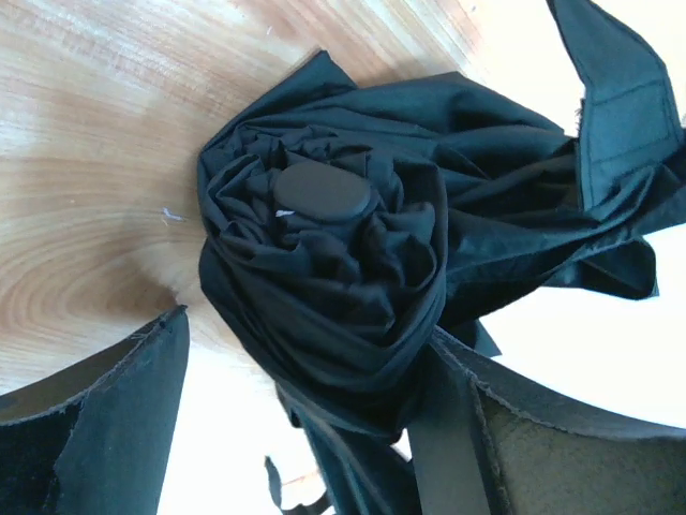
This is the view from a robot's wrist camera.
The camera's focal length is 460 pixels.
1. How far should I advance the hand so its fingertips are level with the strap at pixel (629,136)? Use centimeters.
Roughly 2.0 centimeters ahead of the tips.
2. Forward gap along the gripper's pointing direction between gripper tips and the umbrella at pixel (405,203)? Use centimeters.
Around 0.9 centimeters forward.
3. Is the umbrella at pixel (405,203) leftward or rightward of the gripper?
Easy: right.
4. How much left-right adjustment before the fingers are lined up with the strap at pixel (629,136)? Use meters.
Roughly 0.088 meters to the right.
